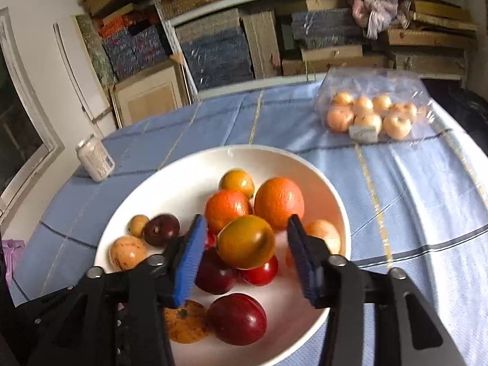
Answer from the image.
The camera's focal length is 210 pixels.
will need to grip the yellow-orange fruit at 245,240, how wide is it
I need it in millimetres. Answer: 36
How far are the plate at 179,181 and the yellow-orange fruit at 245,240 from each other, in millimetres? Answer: 178
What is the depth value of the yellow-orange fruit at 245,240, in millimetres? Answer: 116
